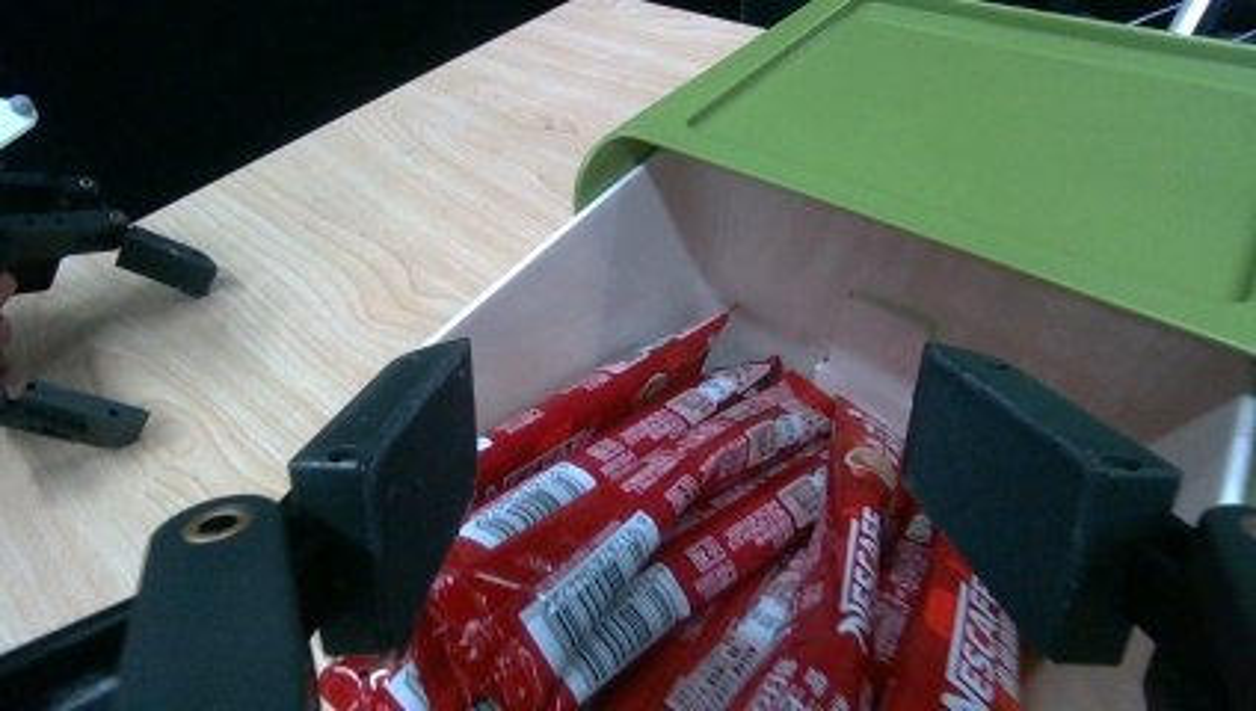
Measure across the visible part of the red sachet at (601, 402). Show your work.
Real span ≈ 1.4 cm
Endpoints: (587, 377), (612, 421)
Span in the image = sqrt((612 - 587)^2 + (421 - 377)^2) = 51 px
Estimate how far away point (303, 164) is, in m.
0.418
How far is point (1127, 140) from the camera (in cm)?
14.8
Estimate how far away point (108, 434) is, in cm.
25.9
